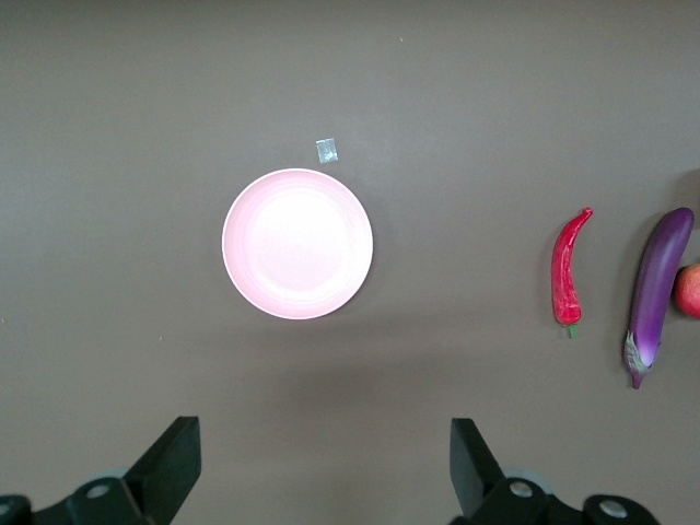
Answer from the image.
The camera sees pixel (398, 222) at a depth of 573mm.
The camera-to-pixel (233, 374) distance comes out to 596mm.
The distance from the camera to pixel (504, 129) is 559mm.
